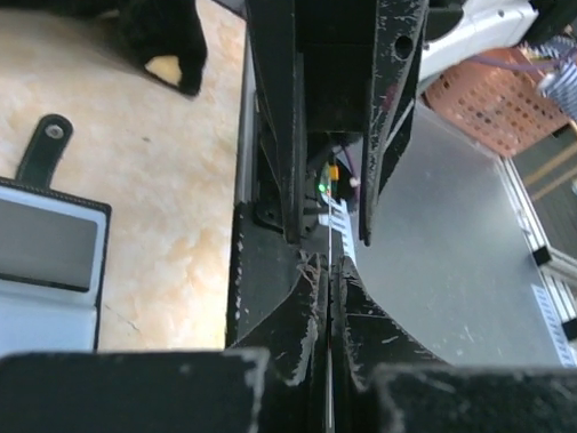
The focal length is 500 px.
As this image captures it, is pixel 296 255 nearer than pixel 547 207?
Yes

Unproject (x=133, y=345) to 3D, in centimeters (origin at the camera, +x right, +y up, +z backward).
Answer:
(-9.7, -8.1, -32.2)

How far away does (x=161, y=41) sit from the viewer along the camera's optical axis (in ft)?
1.491

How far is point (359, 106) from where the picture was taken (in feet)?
0.797

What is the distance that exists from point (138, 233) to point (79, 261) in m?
0.056

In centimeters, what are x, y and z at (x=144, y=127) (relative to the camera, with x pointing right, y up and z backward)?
(-12.3, 7.7, -43.3)

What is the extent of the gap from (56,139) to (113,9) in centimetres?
18.3

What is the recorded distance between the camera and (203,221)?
41.2cm

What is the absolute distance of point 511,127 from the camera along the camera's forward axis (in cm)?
84.5

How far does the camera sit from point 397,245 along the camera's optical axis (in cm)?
54.7

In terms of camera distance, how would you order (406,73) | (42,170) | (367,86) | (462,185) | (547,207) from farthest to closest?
(547,207), (462,185), (42,170), (367,86), (406,73)

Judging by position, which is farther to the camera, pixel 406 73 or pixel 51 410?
pixel 406 73

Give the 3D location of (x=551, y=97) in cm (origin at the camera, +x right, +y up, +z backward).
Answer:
(42.8, 19.3, -76.1)

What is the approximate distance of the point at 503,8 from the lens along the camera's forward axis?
1.436 feet

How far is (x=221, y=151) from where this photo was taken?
1.548 ft

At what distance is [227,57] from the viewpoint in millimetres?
568

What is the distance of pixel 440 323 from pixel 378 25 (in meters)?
0.393

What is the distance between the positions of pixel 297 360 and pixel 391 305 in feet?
1.400

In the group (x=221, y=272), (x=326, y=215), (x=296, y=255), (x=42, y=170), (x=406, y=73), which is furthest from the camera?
(x=326, y=215)

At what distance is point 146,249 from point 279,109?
0.204 meters

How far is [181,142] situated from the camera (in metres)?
0.447

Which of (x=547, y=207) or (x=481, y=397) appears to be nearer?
(x=481, y=397)
